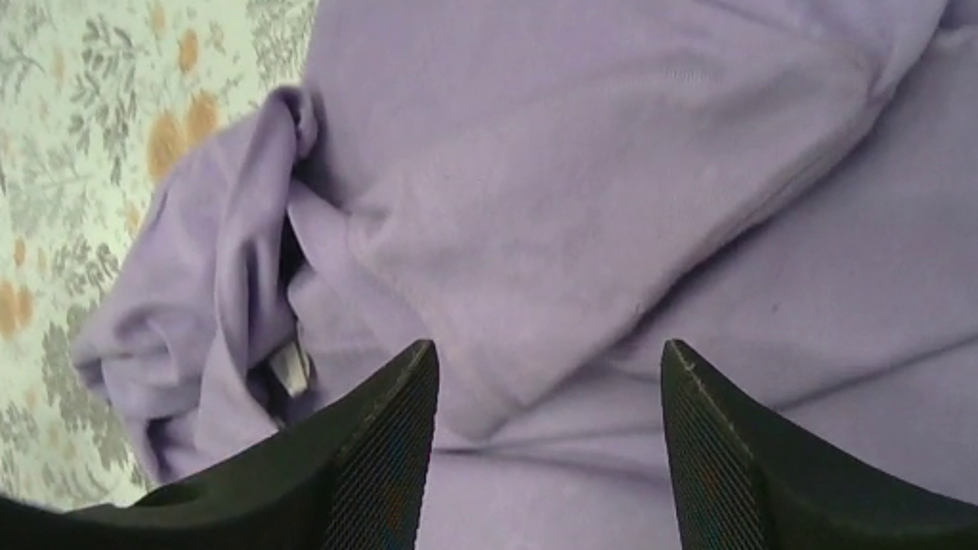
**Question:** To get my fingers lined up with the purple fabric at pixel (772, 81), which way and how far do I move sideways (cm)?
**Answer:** My estimate is 4.7 cm right.

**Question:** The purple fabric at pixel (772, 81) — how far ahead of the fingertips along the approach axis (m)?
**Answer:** Something like 0.048 m.

